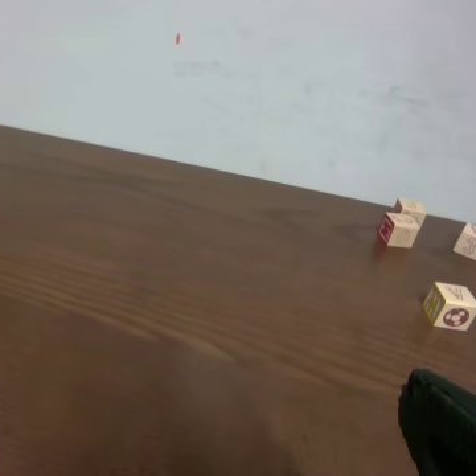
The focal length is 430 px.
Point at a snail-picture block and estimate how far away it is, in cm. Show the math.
Location: (451, 306)
Opposite edges: (448, 327), (454, 285)
Size in pixels = √((454 - 448)² + (327 - 285)²) = 42 px
Actual size ≈ 3.8 cm
Depth = focal length × actual size / size in pixels = 430 × 3.8 / 42 = 38.9 cm
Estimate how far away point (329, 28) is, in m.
0.507
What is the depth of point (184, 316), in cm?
36.1
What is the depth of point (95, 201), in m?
0.512
